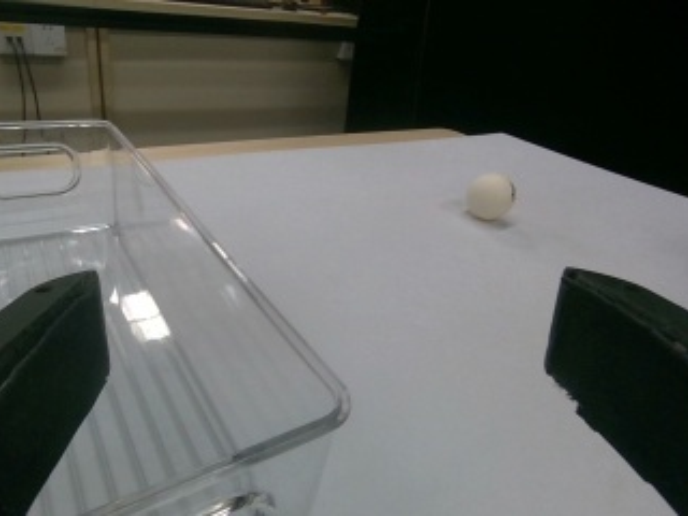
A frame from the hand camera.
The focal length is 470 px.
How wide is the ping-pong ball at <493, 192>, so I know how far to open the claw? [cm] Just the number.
3.9
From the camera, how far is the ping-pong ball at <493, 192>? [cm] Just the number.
38.5
